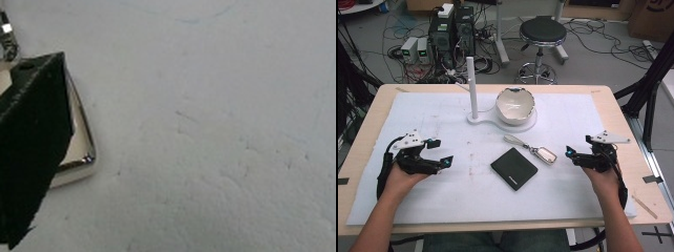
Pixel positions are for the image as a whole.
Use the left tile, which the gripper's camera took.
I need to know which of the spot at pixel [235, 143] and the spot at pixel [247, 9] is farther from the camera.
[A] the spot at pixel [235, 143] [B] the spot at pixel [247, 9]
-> B
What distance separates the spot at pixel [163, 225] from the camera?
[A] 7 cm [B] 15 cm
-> B
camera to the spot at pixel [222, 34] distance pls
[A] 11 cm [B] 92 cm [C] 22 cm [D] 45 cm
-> C
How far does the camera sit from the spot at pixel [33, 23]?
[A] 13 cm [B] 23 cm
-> B
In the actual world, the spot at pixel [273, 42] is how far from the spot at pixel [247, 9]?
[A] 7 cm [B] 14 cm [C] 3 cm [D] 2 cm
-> C
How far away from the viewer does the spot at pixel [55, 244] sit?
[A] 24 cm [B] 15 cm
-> B
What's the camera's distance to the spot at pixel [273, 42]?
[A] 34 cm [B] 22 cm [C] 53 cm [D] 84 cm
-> B
